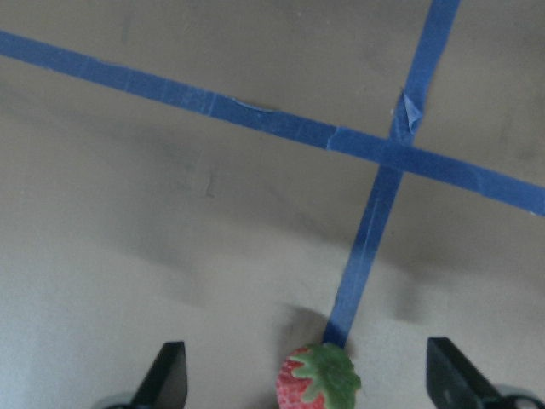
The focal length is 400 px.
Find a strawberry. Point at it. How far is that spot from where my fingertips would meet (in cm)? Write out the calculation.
Where the fingertips would meet: pixel (303, 348), depth: about 16.0 cm
Strawberry: pixel (317, 378), depth: about 14.6 cm
Forward = object depth - fingertip depth = 14.6 - 16.0 = -1.4 cm
Right of the fingertips: about 0.4 cm
Down from the fingertips: about 0.6 cm
Distance = sqrt(forward^2 + right^2 + down^2) = sqrt((-1.4)^2 + 0.4^2 + 0.6^2) = 1.6 cm
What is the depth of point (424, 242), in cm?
16.0
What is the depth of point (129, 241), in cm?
17.2
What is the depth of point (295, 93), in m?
0.158
